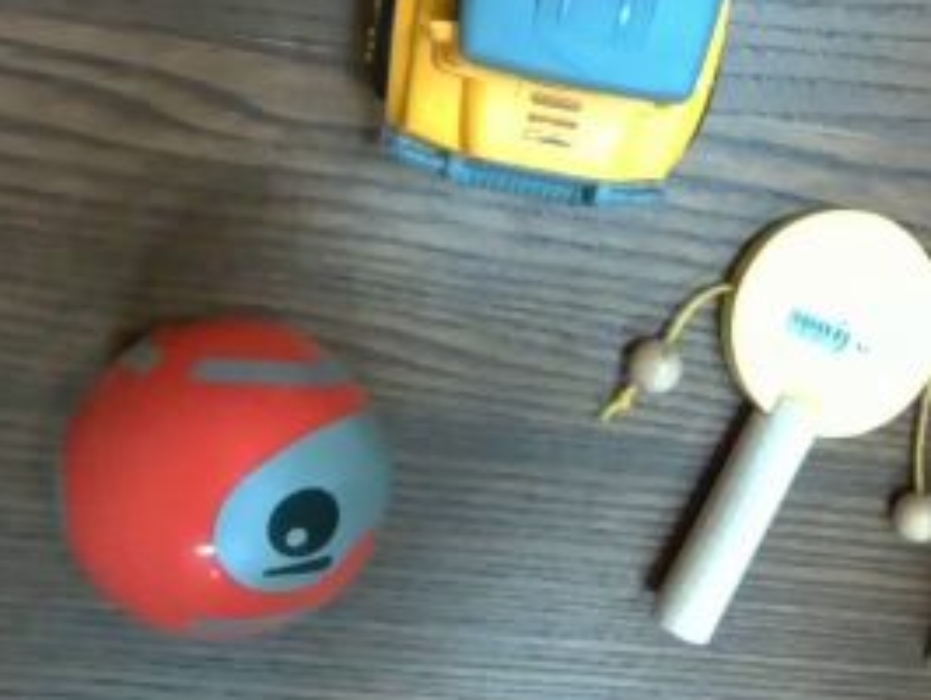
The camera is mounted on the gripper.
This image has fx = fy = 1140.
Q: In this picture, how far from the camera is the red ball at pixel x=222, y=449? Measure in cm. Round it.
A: 19cm.
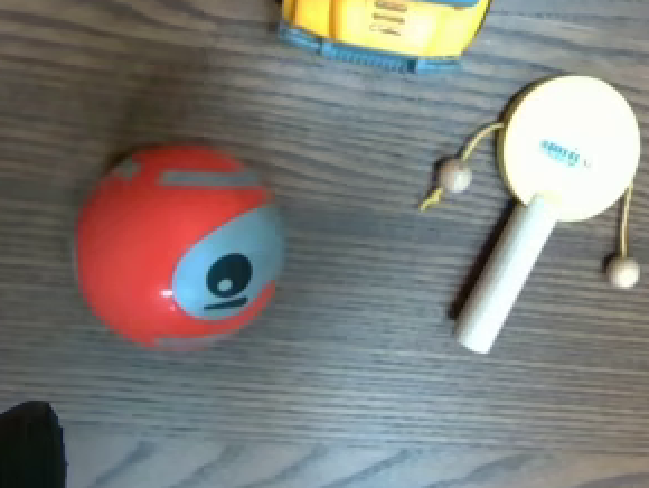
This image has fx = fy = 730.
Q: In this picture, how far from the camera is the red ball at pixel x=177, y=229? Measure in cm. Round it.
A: 19cm.
